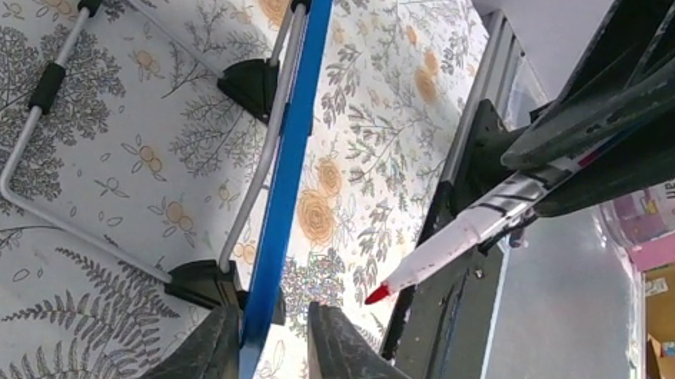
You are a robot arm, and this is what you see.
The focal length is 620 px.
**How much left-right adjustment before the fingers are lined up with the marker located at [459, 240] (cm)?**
Taken left-right from the claw, the marker located at [459, 240] is located 4.8 cm right.

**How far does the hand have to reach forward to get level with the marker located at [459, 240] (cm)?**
The marker located at [459, 240] lies ahead of the gripper tips, along the gripper axis, by 2.6 cm.

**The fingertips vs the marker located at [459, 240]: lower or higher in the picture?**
In the picture, the fingertips appear lower than the marker located at [459, 240].

